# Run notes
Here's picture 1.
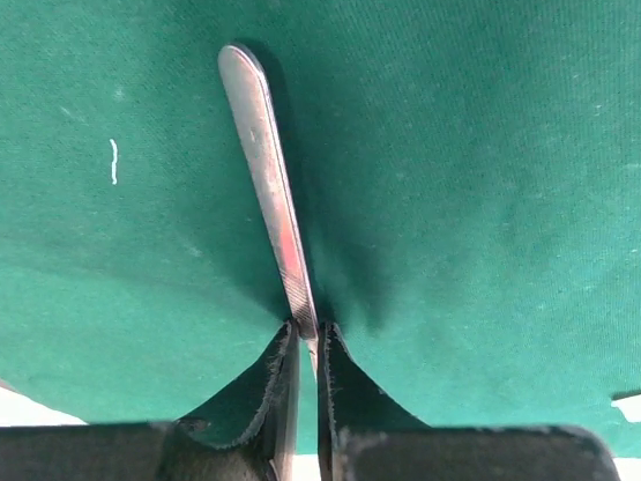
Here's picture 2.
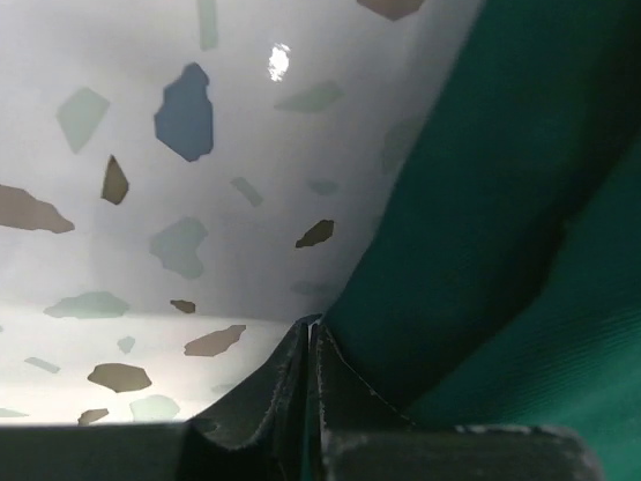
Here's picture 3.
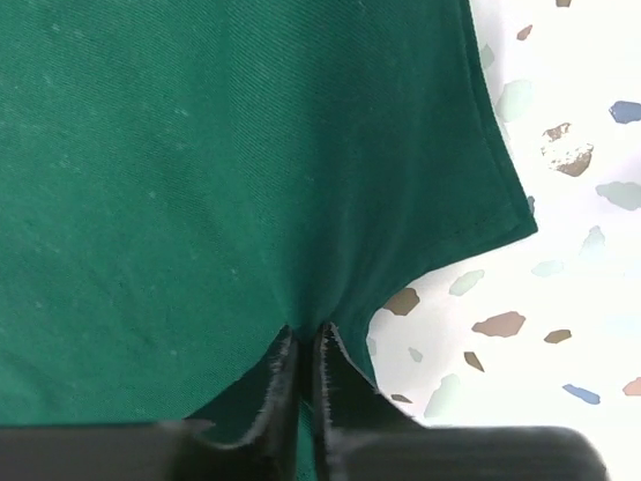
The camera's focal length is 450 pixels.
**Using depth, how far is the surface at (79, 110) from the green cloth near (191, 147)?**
approx. 48 mm

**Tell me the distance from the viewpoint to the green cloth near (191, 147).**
approx. 173 mm

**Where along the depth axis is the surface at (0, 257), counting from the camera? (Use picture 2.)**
approx. 108 mm

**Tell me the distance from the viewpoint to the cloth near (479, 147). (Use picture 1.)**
approx. 92 mm

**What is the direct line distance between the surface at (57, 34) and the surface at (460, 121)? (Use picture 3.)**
approx. 147 mm

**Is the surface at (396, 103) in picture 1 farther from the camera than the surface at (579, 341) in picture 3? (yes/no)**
no

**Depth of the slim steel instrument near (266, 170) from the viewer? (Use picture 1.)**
approx. 98 mm

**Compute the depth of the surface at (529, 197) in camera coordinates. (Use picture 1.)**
approx. 101 mm

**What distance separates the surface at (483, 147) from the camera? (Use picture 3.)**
approx. 153 mm

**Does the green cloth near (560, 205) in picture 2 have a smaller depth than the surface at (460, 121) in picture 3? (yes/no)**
yes

